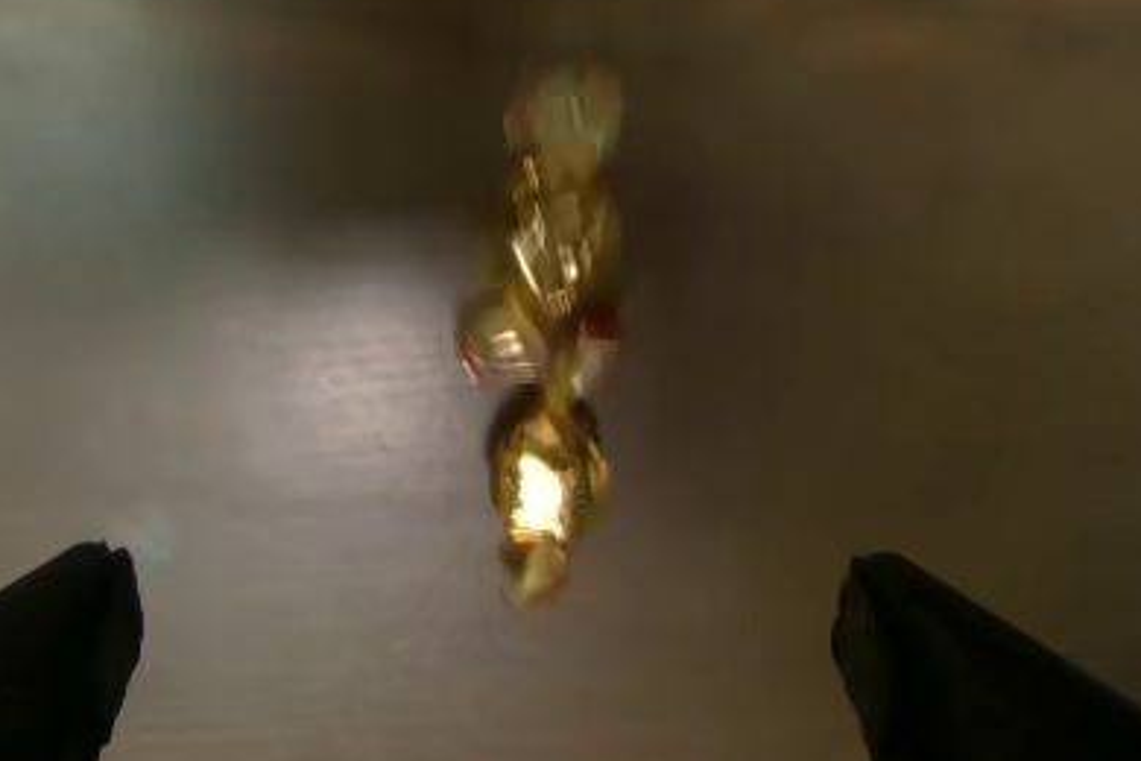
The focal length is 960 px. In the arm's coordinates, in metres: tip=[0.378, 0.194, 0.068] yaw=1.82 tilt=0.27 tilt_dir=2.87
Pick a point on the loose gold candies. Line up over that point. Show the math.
Loose gold candies: pixel (548, 355)
Going straight down, the gripper lands at: (444, 305)
Offset right in the image ~ 0.019 m
Offset up in the image ~ -0.008 m
Image right, in the arm's axes = (cos(yaw), sin(yaw)) = (cos(1.82), sin(1.82)) = (-0.247, 0.969)
Image up, in the arm's axes = (-sin(yaw), cos(yaw)) = (-0.969, -0.247)
Move = offset right * image right + offset up * image up = 0.019 * (-0.247, 0.969) + (-0.008) * (-0.969, -0.247) = (0.003, 0.020) m
New position = tip + move = (0.378, 0.194) + (0.003, 0.020) = (0.381, 0.214) m
Distance to move = sqrt(0.003**2 + 0.020**2) = 0.02022 m
Lined up to begin with (within 0.02 m)? 0.02022 >= 0.02, so no
